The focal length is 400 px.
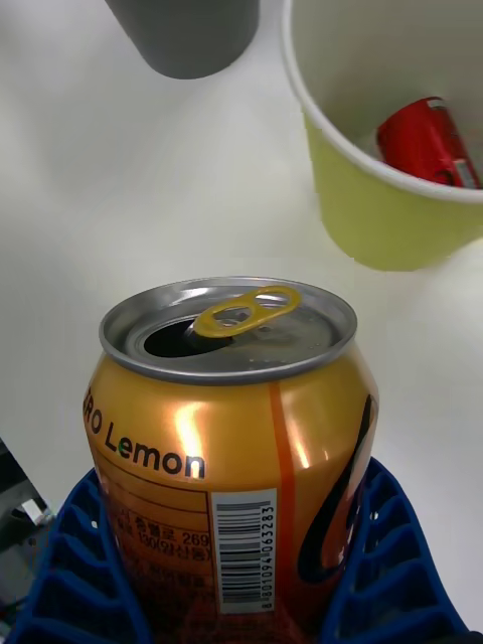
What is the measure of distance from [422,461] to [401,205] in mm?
273

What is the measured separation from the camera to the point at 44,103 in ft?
1.724

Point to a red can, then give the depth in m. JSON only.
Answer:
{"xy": [429, 141], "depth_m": 0.333}

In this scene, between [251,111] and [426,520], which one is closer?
[426,520]

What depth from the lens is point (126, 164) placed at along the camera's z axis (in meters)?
0.487

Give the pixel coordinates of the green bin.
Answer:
(381, 221)

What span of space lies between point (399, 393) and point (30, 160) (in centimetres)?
53.3

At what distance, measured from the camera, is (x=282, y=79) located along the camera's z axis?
464mm

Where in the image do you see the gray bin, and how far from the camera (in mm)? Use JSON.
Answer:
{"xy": [186, 34], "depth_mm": 398}

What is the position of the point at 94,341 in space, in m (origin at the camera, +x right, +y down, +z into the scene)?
(-0.166, 0.019, 0.456)

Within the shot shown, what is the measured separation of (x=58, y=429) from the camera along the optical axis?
17.49 inches

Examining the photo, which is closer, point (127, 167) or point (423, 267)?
point (423, 267)

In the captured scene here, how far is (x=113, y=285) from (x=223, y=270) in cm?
13.3

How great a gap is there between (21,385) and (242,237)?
0.309 metres

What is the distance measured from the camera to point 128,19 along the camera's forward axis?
0.408m

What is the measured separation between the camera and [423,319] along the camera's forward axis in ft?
1.310

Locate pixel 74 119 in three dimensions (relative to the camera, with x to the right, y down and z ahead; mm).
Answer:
(-213, -270, 512)

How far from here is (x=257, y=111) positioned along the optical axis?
1.524 ft

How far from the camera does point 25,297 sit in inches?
18.87

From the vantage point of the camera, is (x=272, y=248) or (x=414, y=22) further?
(x=272, y=248)
